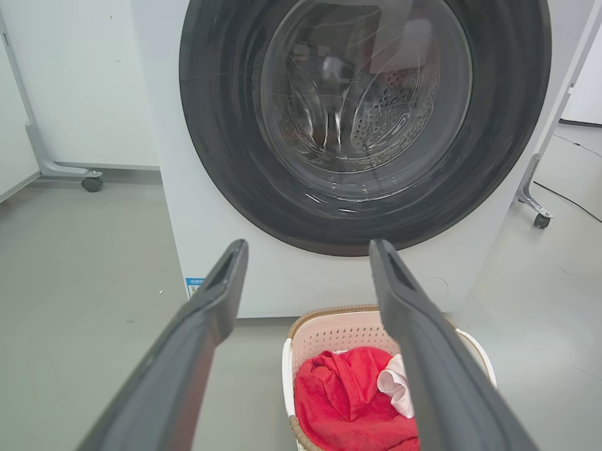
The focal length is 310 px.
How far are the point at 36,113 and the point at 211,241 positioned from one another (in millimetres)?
991

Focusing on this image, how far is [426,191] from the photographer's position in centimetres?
48.1

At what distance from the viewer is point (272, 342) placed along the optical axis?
2.035 ft

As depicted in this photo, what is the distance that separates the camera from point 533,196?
4.552 feet

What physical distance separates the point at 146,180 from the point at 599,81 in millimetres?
4035

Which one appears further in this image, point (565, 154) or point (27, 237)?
point (565, 154)

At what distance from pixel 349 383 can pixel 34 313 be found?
0.685 m

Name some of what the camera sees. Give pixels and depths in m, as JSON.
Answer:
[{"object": "basket", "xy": [338, 328], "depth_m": 0.524}]

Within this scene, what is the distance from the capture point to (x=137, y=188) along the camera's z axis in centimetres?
119.4

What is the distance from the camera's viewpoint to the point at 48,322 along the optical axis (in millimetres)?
628

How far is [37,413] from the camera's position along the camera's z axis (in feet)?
1.543

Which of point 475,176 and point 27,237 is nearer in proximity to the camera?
point 475,176

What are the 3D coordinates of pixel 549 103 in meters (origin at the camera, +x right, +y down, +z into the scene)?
(0.362, -0.179, 0.428)

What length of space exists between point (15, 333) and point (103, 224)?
43.1 cm

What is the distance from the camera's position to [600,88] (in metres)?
2.827

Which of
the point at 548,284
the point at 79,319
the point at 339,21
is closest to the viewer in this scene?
the point at 339,21

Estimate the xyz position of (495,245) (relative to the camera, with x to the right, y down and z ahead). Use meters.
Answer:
(0.649, 0.068, 0.985)

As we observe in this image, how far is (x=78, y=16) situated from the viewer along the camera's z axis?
883mm
